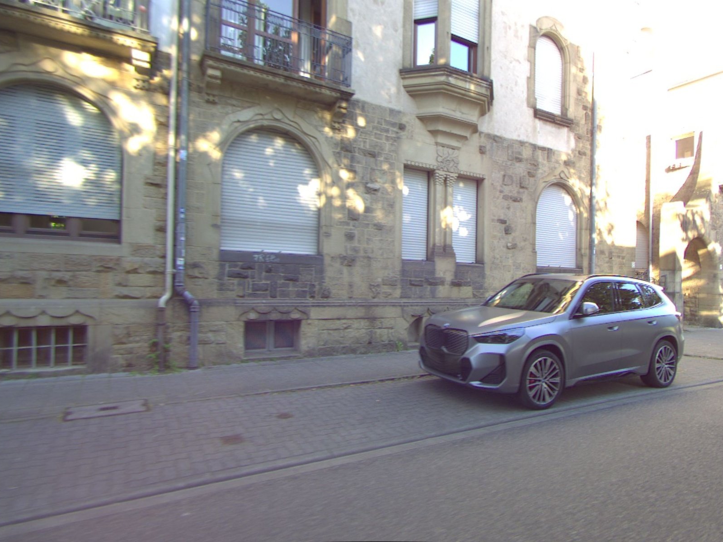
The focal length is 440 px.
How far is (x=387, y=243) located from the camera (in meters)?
8.85

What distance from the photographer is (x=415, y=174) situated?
9.50m

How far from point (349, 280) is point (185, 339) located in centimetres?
301

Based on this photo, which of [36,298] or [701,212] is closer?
[36,298]

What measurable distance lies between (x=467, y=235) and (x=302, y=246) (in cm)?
408

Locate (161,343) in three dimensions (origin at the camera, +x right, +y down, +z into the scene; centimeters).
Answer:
(-300, 104, 680)

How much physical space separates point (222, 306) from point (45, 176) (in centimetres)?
299

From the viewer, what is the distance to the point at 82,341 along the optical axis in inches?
254

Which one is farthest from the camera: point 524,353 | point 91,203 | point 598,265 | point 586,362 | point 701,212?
point 701,212

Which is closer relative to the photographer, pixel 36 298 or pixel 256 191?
pixel 36 298

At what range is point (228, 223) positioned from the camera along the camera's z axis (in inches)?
299

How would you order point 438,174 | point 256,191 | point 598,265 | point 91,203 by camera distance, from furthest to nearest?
point 598,265
point 438,174
point 256,191
point 91,203

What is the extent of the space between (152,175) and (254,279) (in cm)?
216

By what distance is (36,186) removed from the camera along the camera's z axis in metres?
6.44

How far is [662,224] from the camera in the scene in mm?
14173

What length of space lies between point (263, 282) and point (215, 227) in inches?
45.3

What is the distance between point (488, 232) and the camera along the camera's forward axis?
10.2 meters

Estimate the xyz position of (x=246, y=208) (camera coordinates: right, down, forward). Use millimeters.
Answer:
(-1984, -1034, 7815)

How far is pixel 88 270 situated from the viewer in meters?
6.52

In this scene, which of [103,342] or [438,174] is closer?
[103,342]

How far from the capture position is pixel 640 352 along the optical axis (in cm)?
630

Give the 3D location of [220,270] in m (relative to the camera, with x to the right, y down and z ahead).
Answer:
(-2.29, -0.01, 7.36)

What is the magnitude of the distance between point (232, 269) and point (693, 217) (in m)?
15.2
